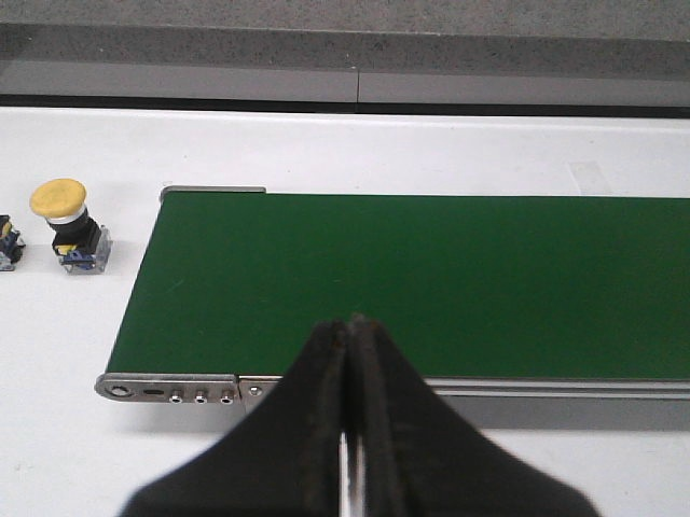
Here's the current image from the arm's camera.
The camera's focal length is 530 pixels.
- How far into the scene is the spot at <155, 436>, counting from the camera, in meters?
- about 0.348 m
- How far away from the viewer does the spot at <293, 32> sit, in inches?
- about 20.1 in
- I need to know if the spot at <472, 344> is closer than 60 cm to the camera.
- yes
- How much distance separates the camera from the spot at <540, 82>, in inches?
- about 21.8 in
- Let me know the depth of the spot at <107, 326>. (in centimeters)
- about 40.3 cm
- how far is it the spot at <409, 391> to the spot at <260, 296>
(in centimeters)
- about 26.9 cm
